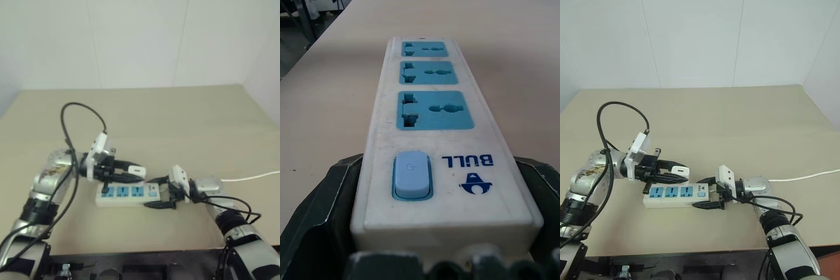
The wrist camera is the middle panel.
Question: For my lab report, what is the width of the pale blue switch at x=411, y=173?
Answer: Approx. 0.011 meters.

Question: How far away does the strip at x=435, y=134 sit from the point where this was shot?
Answer: Approx. 0.087 meters.

Question: Please tell me the depth of the pale blue switch at x=411, y=173 as seen from the camera.
Answer: Approx. 0.069 meters.

